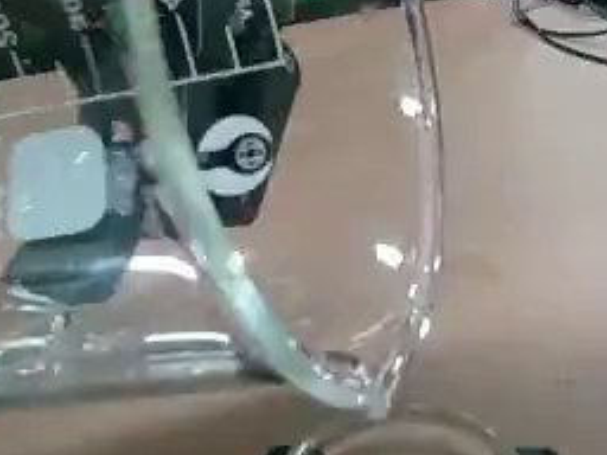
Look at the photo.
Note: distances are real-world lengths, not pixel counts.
Q: So how far is the point at (326, 46) from the point at (565, 62)?
A: 28.3 inches
Q: What is the direct line distance between the point at (489, 340) and the point at (107, 195)?
A: 10.9 inches
Q: Is the point at (489, 340) in front of the point at (112, 385), as seen from the camera?
A: nope
